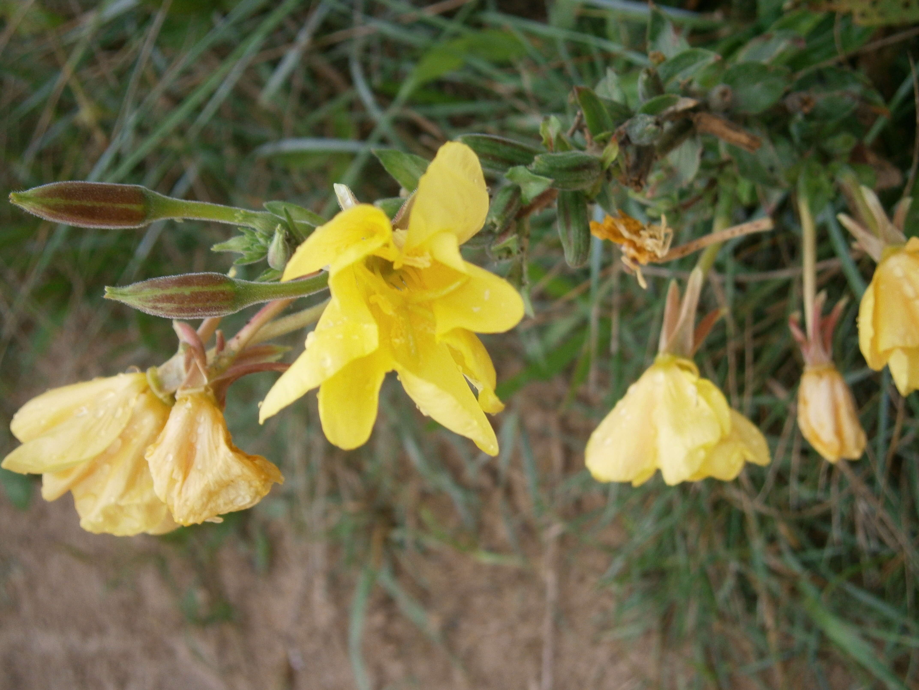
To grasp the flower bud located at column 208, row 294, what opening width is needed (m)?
~0.007 meters.
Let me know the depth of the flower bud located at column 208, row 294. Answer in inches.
~5.4 inches.
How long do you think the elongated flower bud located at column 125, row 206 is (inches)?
~1.7 inches.
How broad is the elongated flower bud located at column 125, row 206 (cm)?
~0.7 centimeters.
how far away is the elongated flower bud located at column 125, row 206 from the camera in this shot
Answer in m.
~0.146 meters.
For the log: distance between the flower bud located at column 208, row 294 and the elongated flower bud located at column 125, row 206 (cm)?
~2.4 centimeters.
